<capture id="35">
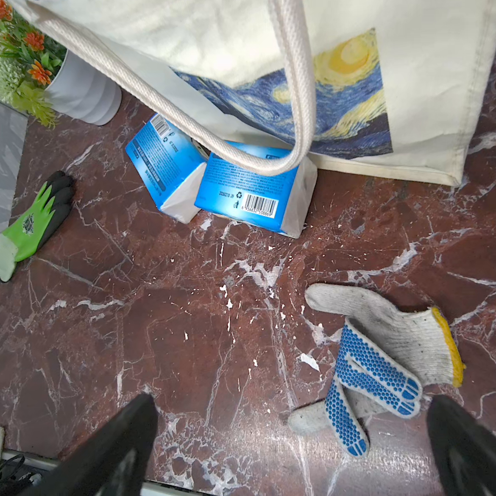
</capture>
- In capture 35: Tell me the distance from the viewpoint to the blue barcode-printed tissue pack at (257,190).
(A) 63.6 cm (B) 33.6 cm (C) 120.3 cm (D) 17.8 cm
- B
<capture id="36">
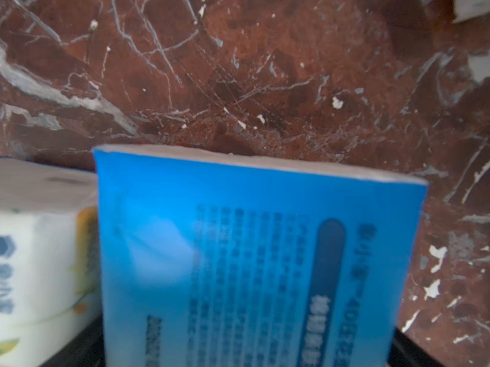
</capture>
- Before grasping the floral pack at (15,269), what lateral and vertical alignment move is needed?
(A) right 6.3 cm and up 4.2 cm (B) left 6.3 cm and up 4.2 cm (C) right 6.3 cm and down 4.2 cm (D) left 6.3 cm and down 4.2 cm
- B
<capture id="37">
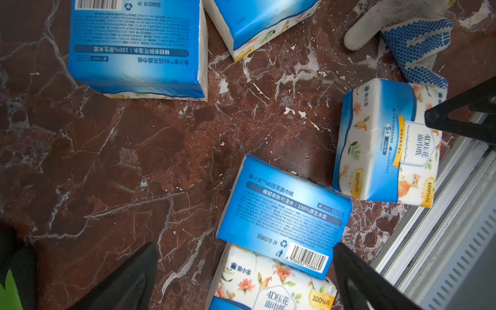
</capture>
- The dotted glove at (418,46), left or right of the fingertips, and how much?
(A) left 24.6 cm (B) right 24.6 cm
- B
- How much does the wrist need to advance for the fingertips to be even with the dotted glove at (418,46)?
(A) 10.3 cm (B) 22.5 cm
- B
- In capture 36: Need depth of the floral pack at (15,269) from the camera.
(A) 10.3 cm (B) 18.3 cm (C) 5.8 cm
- C
